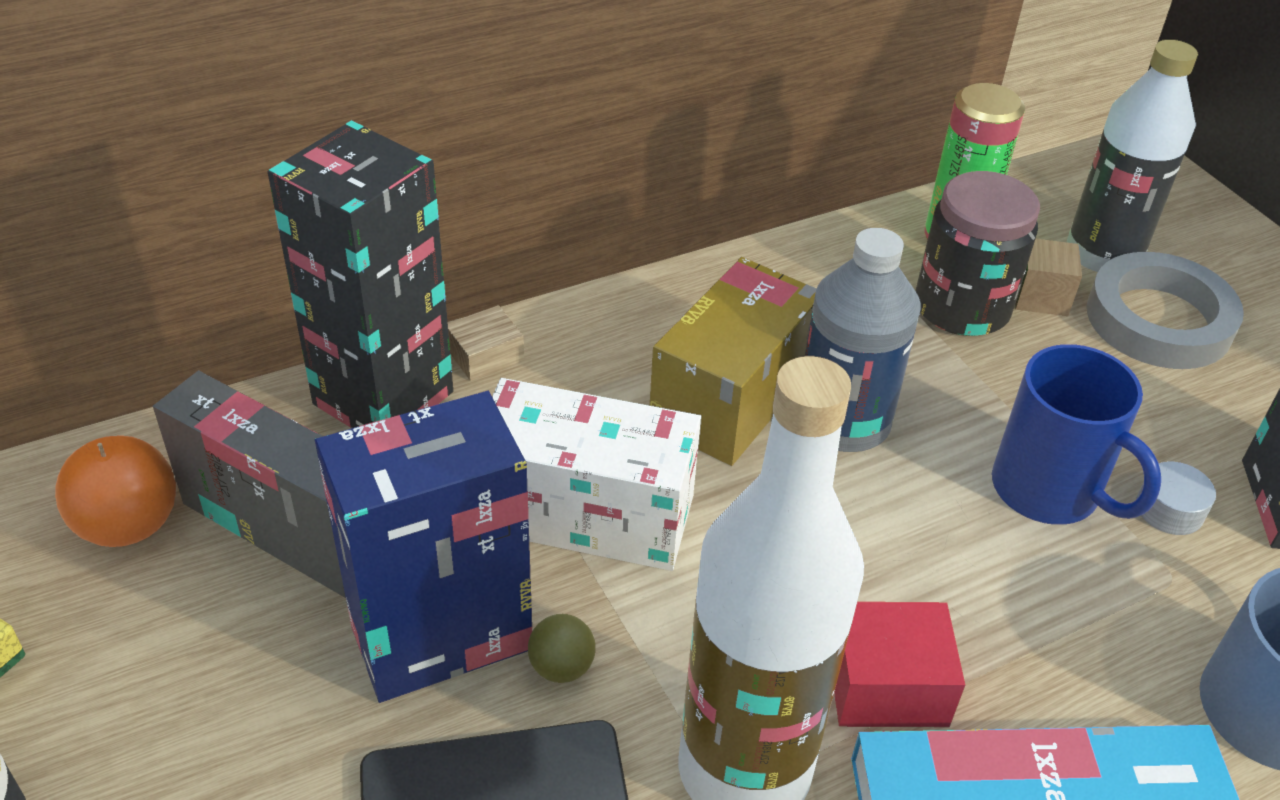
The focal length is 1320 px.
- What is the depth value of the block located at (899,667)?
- 0.747 m
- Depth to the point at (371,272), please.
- 0.811 m
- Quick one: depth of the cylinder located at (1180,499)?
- 0.872 m
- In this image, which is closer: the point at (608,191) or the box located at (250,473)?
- the box located at (250,473)
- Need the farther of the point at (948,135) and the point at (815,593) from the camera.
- the point at (948,135)
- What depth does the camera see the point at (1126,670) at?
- 0.804 m
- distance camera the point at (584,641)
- 0.764 m
